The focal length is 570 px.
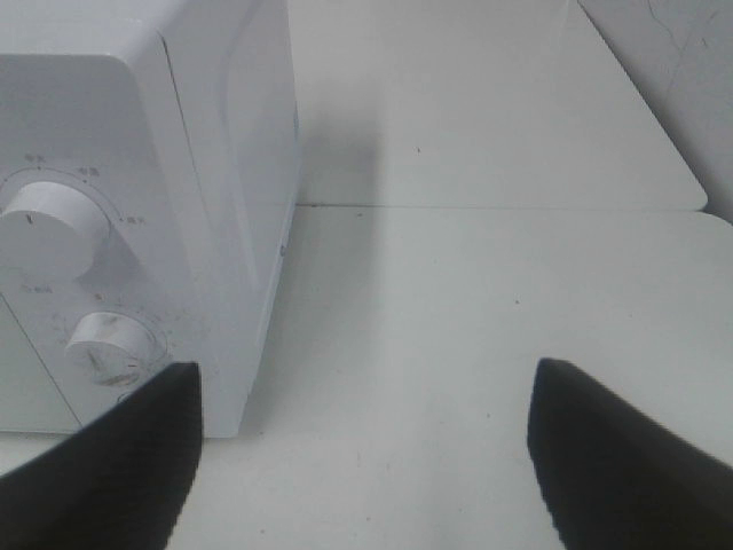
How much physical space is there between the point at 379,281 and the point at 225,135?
7.97 inches

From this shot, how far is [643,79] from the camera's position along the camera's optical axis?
2.291 feet

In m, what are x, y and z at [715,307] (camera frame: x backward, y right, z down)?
(-0.442, 0.267, 0.042)

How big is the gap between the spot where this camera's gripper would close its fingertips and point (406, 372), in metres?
0.285

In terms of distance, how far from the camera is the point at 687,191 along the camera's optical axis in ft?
1.811

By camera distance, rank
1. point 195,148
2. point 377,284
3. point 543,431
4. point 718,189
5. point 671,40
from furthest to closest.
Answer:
point 671,40 > point 718,189 > point 377,284 > point 195,148 > point 543,431

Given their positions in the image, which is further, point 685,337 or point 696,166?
point 696,166

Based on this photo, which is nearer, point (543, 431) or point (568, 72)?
point (543, 431)

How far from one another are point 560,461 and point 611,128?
1.992 ft

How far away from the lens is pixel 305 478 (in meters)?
0.344

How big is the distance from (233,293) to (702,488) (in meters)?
0.279

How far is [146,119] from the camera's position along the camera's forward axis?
210 mm

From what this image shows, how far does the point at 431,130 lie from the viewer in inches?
25.32

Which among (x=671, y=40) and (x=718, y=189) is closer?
(x=718, y=189)

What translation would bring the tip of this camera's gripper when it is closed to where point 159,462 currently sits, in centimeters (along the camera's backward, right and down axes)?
(2.4, -3.5, 0.4)

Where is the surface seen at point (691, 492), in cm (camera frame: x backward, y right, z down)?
(-7.1, 4.0, 3.0)

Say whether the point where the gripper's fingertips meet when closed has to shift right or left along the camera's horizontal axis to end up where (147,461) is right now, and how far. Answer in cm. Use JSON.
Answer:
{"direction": "left", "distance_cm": 3.5}

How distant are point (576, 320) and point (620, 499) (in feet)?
1.208

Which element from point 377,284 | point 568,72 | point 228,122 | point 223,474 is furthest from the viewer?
point 568,72

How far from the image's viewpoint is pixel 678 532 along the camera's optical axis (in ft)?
0.231

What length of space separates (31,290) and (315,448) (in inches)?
7.29

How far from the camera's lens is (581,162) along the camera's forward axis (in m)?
0.591

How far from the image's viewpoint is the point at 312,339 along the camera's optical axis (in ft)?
1.385

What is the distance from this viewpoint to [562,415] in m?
0.104

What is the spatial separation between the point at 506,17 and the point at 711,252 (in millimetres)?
544

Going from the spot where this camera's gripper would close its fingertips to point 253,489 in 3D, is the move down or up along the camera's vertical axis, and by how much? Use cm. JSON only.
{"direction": "down", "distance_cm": 10.8}

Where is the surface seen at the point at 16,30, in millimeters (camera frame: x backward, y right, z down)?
(-211, -128, -81)
